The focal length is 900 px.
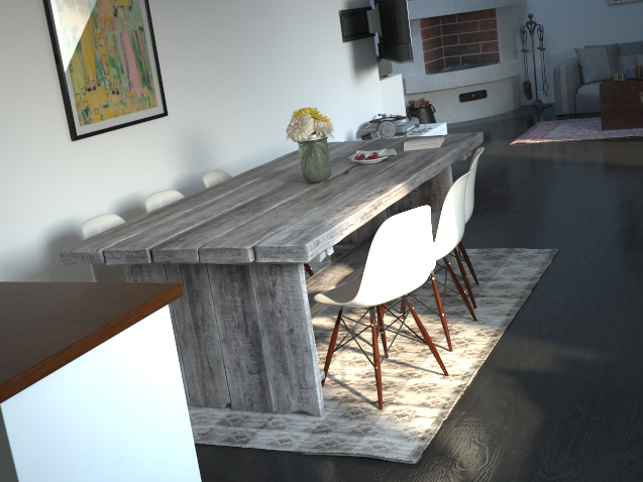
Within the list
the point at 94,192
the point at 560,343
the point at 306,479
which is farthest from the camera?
the point at 94,192

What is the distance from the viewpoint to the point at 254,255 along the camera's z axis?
3345 millimetres

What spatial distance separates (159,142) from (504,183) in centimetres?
343

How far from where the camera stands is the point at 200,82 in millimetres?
5540

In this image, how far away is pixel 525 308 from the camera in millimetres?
4530

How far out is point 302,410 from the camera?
12.0ft

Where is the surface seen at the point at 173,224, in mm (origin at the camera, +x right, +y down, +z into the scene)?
(-638, -72, 3875)

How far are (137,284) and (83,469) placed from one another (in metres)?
0.56

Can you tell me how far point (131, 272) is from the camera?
384 centimetres

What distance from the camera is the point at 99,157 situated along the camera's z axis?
185 inches

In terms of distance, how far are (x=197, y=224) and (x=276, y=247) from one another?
662 mm

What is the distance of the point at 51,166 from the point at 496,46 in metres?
8.49

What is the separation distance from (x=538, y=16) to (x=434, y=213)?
7.91m

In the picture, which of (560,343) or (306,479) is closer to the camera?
(306,479)

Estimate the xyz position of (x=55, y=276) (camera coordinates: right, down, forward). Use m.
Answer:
(-1.30, 0.17, 4.40)

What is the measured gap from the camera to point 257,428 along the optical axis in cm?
361

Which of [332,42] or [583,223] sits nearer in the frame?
[583,223]

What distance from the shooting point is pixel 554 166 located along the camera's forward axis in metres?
7.91

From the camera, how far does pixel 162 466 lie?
7.89ft

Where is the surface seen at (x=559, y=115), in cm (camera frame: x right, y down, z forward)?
(294, -155, 1094)

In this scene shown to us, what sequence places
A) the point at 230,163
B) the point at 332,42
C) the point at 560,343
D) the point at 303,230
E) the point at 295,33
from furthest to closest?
the point at 332,42, the point at 295,33, the point at 230,163, the point at 560,343, the point at 303,230

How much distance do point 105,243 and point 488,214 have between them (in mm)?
3560

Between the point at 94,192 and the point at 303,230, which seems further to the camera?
the point at 94,192
